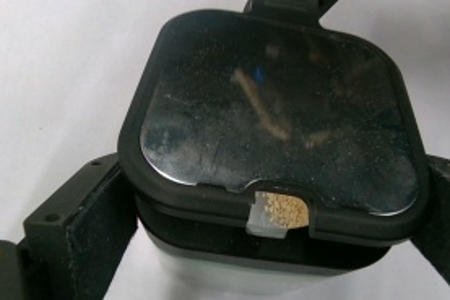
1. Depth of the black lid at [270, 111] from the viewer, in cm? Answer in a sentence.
Along the camera's viewing axis, the black lid at [270, 111] is 8.2 cm out.
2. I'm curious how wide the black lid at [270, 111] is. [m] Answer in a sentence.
The width of the black lid at [270, 111] is 0.068 m.
